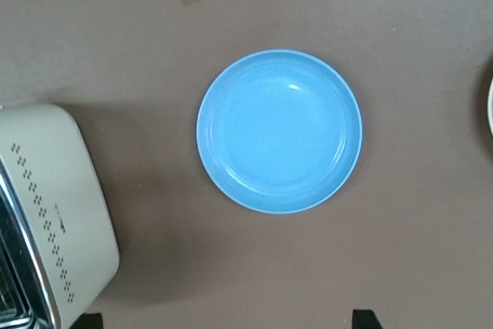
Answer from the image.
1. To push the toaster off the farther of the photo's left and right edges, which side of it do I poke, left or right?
left
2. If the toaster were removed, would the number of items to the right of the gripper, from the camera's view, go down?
no
